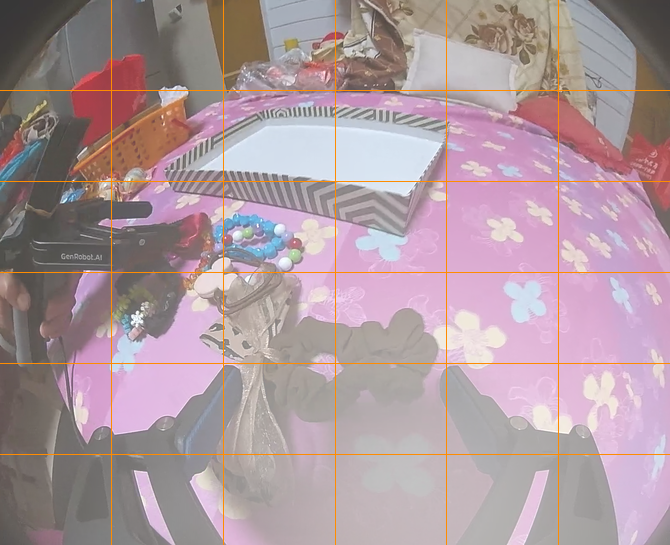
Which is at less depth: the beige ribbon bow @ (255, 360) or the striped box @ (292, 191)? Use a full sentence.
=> The nearer to the camera, of the beige ribbon bow @ (255, 360) and the striped box @ (292, 191), is the beige ribbon bow.
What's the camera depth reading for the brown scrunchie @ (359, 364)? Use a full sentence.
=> Relative to the camera, the brown scrunchie @ (359, 364) sits at a depth of 11.4 cm.
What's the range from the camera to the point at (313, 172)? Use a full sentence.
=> The depth of the point at (313, 172) is 25.8 cm.
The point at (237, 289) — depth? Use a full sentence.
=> The distance between the camera and the point at (237, 289) comes out to 14.4 cm.
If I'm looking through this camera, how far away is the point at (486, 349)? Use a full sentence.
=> The range from the camera to the point at (486, 349) is 13.1 cm.
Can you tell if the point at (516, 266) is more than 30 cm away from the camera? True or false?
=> false
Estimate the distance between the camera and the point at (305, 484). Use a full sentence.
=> From where the picture was taken, the point at (305, 484) is about 10.0 cm away.
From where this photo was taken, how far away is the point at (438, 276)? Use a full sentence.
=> The camera sees the point at (438, 276) at a depth of 16.5 cm.
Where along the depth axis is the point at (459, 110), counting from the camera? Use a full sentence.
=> Measured from the camera, the point at (459, 110) is 36.5 cm away.
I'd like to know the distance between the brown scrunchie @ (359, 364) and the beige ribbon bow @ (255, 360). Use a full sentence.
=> Going straight from the brown scrunchie @ (359, 364) to the beige ribbon bow @ (255, 360) covers 4.7 cm.
